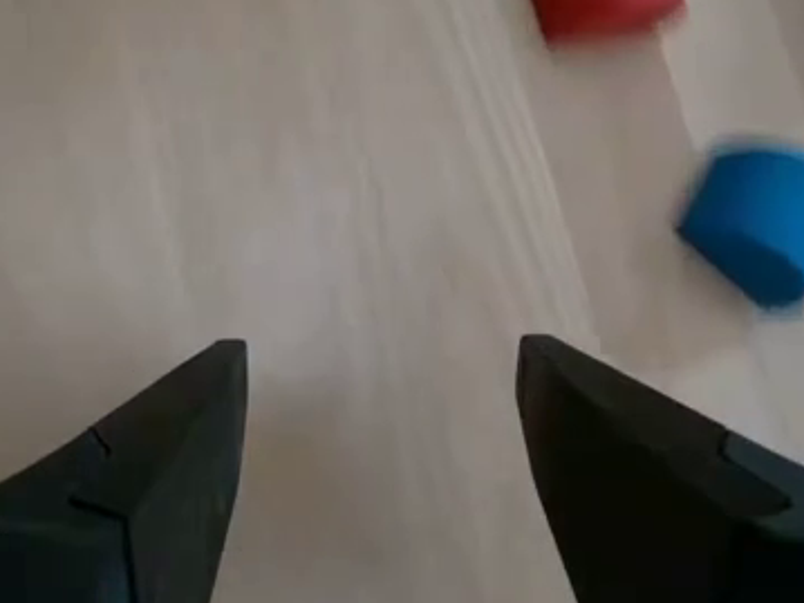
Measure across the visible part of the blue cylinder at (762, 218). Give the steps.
Actual size ≈ 3.6 cm
Edges: (733, 282), (795, 148)
Size in pixels = √((795 - 733)² + (282 - 148)²) = 148 px
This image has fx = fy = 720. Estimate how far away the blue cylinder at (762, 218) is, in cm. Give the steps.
Distance = focal length × actual size / size in pixels = 720 × 3.6 / 148 = 17.5 cm
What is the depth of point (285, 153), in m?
0.157
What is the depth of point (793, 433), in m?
0.184
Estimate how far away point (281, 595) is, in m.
0.138
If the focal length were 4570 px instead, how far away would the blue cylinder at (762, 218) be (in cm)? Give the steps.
Distance = focal length × actual size / size in pixels = 4570 × 3.6 / 148 = 111.2 cm
